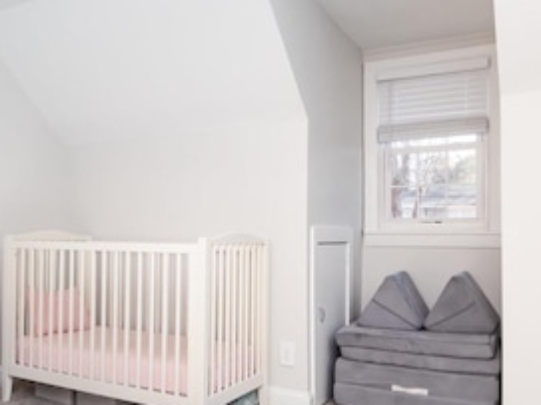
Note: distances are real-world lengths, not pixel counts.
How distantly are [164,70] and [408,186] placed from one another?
185 centimetres

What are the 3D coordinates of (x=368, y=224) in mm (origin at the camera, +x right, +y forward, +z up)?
(629, 4228, -160)

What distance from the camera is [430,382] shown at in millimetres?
3182

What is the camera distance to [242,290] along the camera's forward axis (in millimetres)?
3017

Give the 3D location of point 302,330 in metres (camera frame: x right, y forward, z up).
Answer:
(0.15, 3.22, -0.68)

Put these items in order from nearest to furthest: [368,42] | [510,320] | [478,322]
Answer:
[510,320] < [478,322] < [368,42]

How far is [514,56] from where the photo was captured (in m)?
2.70

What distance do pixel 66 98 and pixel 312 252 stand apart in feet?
5.85

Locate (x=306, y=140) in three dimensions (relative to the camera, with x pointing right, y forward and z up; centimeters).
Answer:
(17, 328, 32)

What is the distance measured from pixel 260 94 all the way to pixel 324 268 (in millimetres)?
1028

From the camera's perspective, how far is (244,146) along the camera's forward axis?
3427 millimetres

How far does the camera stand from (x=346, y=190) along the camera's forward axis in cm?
393

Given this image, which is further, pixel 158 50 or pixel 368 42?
pixel 368 42

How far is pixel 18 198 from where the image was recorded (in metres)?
3.54

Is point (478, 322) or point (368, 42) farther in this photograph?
point (368, 42)

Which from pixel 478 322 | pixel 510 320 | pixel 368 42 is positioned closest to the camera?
pixel 510 320

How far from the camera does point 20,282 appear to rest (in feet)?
10.2

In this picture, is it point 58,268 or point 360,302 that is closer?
point 58,268

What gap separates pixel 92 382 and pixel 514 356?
6.28ft

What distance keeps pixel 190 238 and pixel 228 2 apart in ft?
4.43

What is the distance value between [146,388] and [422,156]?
96.6 inches

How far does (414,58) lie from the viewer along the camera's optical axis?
418 cm

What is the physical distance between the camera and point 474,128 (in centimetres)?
404
